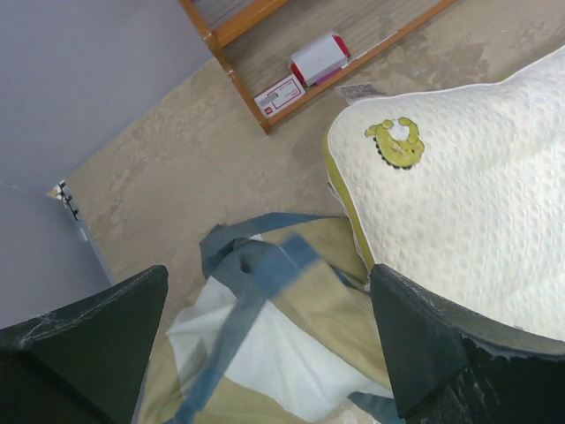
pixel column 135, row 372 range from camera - 11.5cm
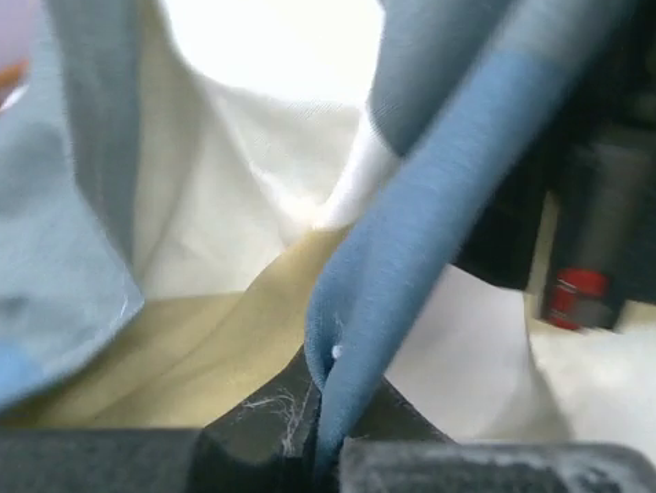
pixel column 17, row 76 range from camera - 44.3cm
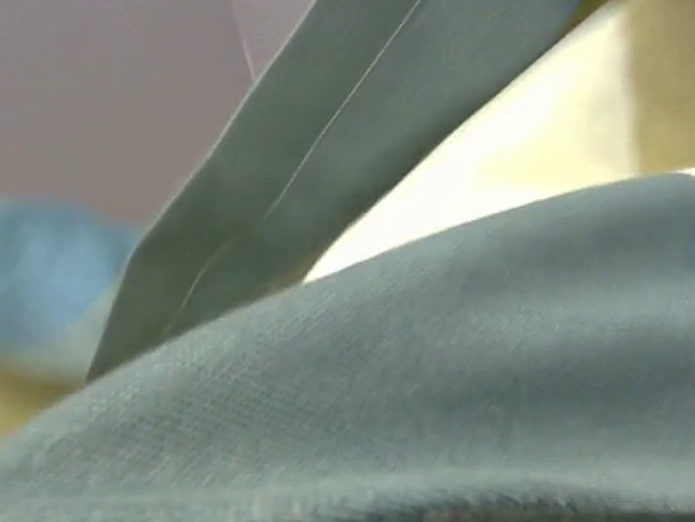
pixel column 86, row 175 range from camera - 64.4cm
